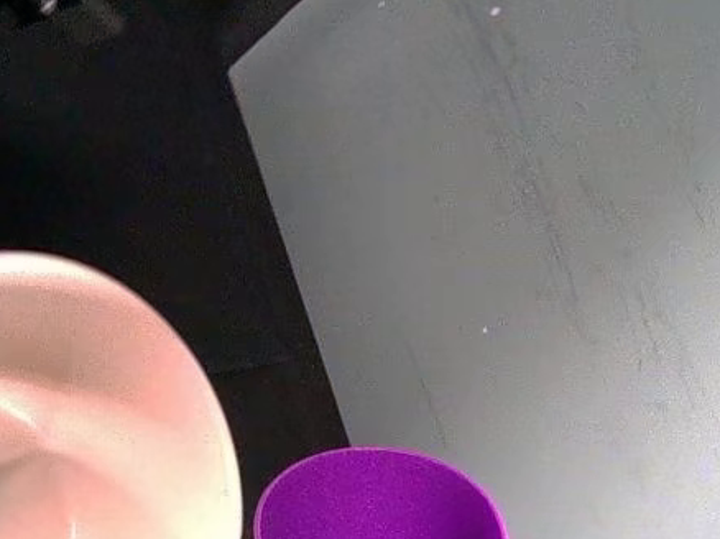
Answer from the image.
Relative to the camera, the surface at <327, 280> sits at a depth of 81.5 centimetres.
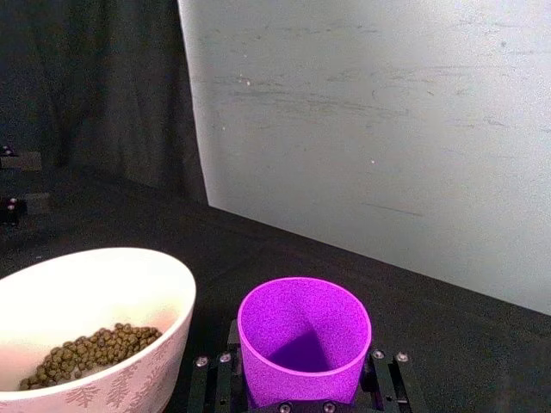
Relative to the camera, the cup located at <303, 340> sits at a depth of 16.2 centimetres.
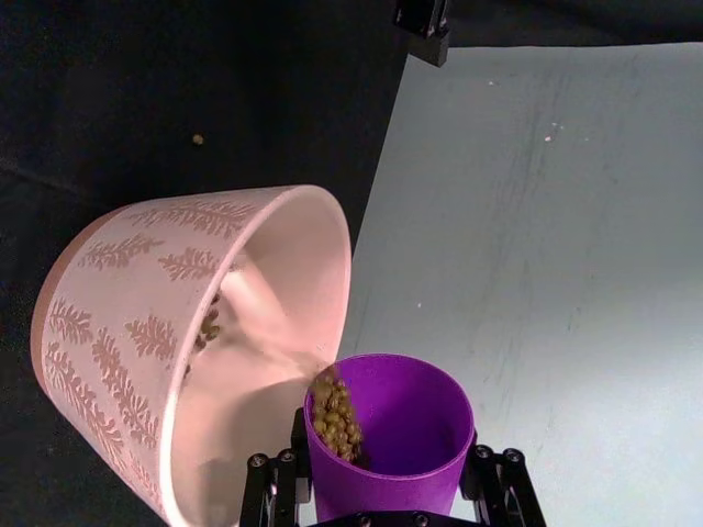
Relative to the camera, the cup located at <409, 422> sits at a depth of 16.2 centimetres.
